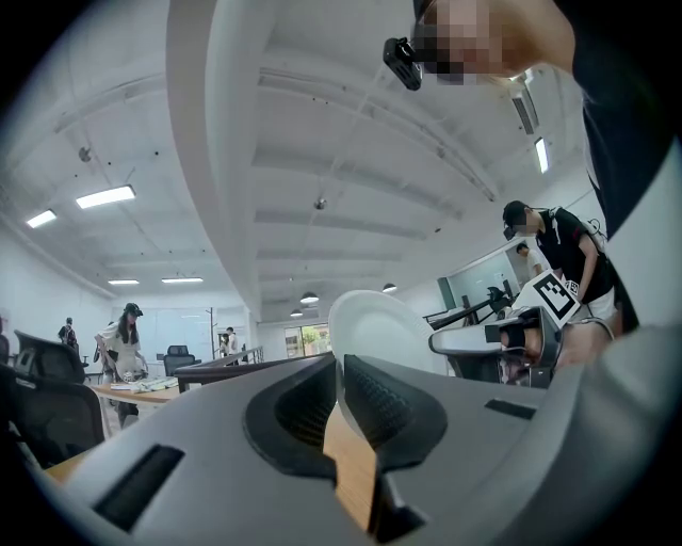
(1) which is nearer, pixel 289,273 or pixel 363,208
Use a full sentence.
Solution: Of pixel 289,273 and pixel 363,208, the camera is closer to pixel 363,208.
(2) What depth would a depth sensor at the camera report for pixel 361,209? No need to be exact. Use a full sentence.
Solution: By my estimate, pixel 361,209 is 4.1 m from the camera.
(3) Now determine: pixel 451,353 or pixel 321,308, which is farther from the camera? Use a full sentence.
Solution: Measured from the camera, the farther of pixel 451,353 and pixel 321,308 is pixel 321,308.
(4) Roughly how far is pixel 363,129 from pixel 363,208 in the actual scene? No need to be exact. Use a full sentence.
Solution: Pixel 363,129 and pixel 363,208 sit about 2.1 m from each other.
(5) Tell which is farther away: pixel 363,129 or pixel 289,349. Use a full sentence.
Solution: Between pixel 363,129 and pixel 289,349, the more distant from the lens is pixel 289,349.
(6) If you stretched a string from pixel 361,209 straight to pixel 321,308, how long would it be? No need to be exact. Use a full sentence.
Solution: A straight line from pixel 361,209 to pixel 321,308 would be 5.4 m long.
